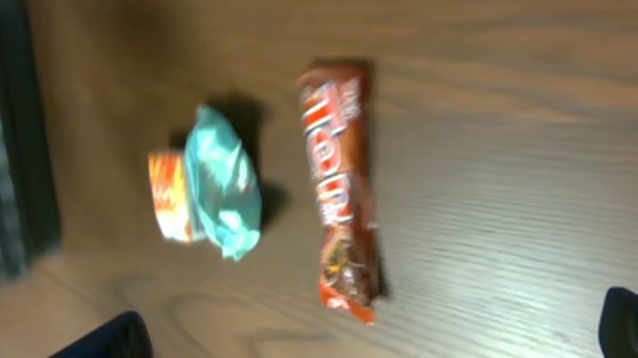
> Find the depth of the surface at (577, 213).
A. 24.5 cm
B. 43.2 cm
C. 76.0 cm
A.
> How far does the surface at (14, 300) sit from the surface at (628, 328)?
A. 83.1 cm
B. 46.6 cm
C. 26.1 cm
D. 148.1 cm
A.
> Judging by depth only, is the surface at (84, 181) nearer to the viewer than the surface at (499, 121)?
A. No
B. Yes
A.
> What distance is the surface at (56, 13) from the camera at?
A. 50.6 cm
B. 105.7 cm
A.
> Report the depth value at the surface at (628, 328).
A. 8.0 cm
B. 15.7 cm
C. 30.8 cm
A.
> Need the farther of the surface at (421, 67) and the surface at (14, 300) from the camera.
A. the surface at (421, 67)
B. the surface at (14, 300)
B.
> Between the surface at (577, 213) and the surface at (499, 121), how far is it?
A. 6.8 cm
B. 9.5 cm
C. 4.8 cm
A.
